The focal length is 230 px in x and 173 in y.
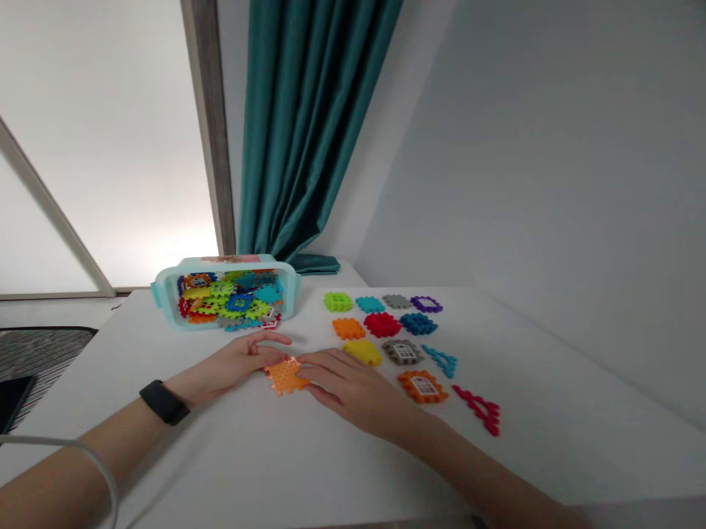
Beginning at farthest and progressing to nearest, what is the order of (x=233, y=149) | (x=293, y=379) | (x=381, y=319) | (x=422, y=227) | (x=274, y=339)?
1. (x=422, y=227)
2. (x=233, y=149)
3. (x=381, y=319)
4. (x=274, y=339)
5. (x=293, y=379)

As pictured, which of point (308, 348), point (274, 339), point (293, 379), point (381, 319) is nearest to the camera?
point (293, 379)

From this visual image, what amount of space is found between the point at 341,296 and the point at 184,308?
0.340 m

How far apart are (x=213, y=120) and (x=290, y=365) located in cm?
98.9

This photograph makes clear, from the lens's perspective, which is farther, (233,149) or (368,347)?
(233,149)

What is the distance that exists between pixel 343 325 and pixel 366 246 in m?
0.786

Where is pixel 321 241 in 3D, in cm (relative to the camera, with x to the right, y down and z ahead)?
(-16.5, -16.4, 123.9)

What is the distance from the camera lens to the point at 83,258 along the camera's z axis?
847 mm

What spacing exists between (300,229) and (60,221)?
3.712ft

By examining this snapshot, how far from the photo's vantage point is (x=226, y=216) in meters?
0.916

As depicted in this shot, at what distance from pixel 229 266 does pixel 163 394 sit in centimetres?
25.1

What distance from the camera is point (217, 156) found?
754 millimetres

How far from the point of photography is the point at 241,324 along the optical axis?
0.397 meters

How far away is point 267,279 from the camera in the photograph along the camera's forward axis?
48.2 cm

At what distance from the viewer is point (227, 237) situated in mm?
988

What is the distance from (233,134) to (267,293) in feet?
2.591

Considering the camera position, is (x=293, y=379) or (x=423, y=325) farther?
(x=423, y=325)

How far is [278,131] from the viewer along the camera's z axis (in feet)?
2.176

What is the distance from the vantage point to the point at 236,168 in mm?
805

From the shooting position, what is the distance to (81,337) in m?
0.422

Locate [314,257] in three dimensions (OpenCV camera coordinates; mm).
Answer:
(-205, -49, 1260)

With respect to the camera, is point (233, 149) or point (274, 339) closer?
point (274, 339)

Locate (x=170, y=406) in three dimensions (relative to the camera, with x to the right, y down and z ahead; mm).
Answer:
(-192, 210, 201)
